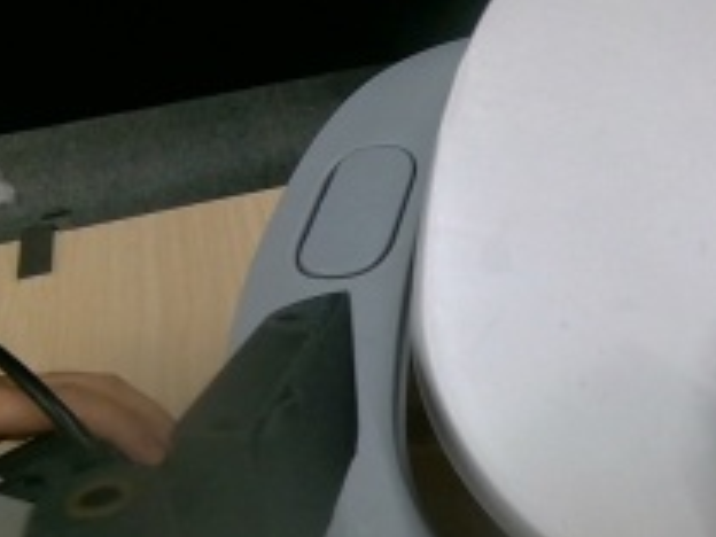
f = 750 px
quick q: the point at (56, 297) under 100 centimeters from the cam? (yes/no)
Yes.
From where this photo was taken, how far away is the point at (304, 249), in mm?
158 millimeters.
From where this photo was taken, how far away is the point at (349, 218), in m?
0.161 meters.
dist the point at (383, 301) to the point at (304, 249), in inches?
0.9 inches.
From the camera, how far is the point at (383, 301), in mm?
144 millimeters.
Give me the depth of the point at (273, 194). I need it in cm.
54.7 centimeters.
